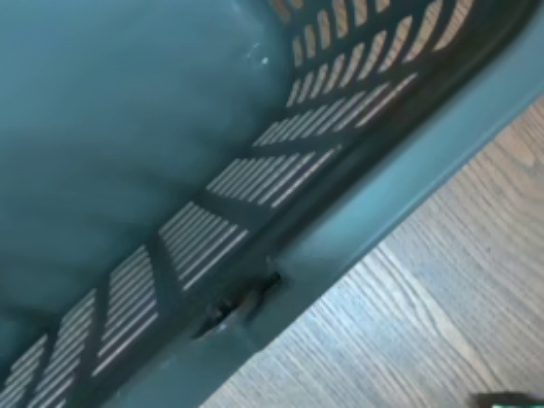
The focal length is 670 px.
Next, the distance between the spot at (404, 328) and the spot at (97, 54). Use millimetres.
264 mm
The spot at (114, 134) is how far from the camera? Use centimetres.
40.2 cm
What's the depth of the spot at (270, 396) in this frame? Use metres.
0.438 m
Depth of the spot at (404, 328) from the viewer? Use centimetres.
45.2 cm
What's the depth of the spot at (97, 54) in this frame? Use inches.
15.8 in
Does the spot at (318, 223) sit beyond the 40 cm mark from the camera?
nope
